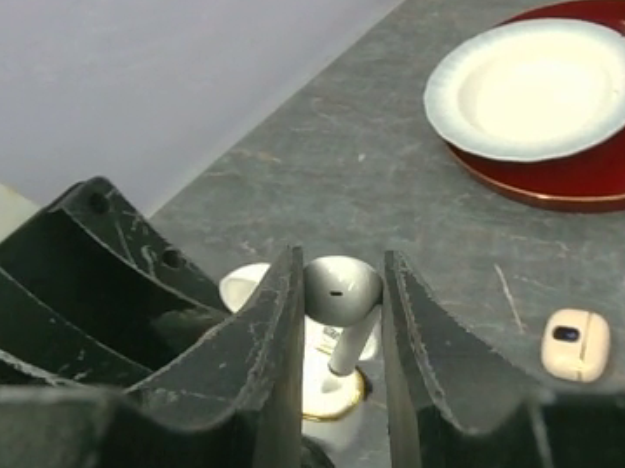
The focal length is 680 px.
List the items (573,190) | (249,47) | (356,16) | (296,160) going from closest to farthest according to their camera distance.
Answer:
(573,190) < (296,160) < (249,47) < (356,16)

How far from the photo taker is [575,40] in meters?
0.65

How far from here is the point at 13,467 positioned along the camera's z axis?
3.4 cm

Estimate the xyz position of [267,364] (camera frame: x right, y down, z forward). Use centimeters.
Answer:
(-0.6, 1.6, 8.9)

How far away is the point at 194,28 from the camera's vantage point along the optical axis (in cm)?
76.6

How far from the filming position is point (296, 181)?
0.70m

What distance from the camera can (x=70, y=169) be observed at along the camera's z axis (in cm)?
74.0

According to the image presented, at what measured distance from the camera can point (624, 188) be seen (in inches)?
22.20

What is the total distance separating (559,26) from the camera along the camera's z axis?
669mm

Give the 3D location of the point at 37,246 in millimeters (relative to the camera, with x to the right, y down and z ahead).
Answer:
(-92, 4, 235)

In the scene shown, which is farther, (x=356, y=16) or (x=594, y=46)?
(x=356, y=16)

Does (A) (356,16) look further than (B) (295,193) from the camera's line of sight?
Yes

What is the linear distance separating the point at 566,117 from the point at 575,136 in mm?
44

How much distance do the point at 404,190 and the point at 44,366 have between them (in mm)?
480

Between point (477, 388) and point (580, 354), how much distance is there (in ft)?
1.41

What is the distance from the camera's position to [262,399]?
2.99 inches

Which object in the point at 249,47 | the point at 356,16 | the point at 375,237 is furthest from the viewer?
the point at 356,16

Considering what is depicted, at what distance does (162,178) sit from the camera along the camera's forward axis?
0.82m

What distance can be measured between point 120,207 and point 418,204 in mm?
424

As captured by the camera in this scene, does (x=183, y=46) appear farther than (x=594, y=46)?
Yes

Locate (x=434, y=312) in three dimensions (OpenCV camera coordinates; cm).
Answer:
(1.9, 1.2, 10.8)

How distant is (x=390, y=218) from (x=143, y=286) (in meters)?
0.41

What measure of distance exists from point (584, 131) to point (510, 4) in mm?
291
